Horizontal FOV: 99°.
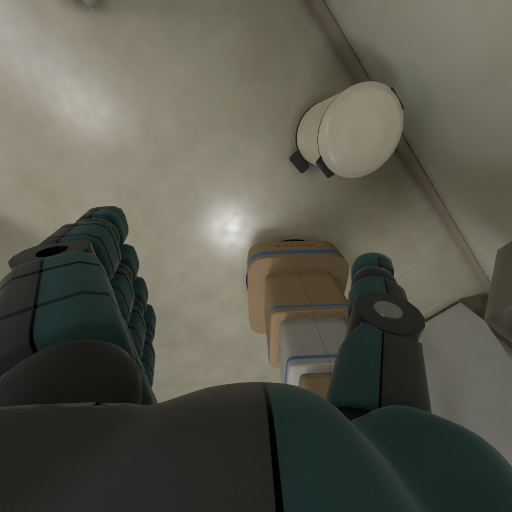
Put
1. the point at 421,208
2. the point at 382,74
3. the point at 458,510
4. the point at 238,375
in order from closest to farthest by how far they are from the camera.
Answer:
the point at 458,510, the point at 382,74, the point at 421,208, the point at 238,375

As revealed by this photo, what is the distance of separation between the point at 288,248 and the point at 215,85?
0.754 meters

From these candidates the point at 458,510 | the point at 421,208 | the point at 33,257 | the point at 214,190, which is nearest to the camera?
the point at 458,510

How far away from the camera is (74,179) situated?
3.317ft

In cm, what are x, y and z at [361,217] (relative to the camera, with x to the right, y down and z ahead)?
(55.7, -20.3, 115.7)

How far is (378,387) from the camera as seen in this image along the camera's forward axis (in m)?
0.075

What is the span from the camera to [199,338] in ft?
5.038

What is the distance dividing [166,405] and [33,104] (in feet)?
4.473

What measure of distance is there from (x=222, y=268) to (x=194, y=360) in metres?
0.847

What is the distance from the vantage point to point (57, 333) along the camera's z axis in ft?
0.155

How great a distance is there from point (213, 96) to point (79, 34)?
1.619ft

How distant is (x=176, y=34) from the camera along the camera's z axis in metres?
0.793

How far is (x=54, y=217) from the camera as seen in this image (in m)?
1.091

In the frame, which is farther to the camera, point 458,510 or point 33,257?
point 33,257

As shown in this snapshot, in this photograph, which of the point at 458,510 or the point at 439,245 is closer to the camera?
the point at 458,510

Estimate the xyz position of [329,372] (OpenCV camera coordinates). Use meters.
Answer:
(0.231, 0.367, 0.689)

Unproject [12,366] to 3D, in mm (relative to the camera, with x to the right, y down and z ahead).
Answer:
(-48, 22, 43)

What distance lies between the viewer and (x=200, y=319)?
145.2 centimetres

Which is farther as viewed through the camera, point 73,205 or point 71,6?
point 73,205

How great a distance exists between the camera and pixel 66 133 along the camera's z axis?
924 millimetres

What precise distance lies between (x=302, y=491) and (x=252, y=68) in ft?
3.659

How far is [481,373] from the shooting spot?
116.3 centimetres

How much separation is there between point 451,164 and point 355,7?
0.596 m
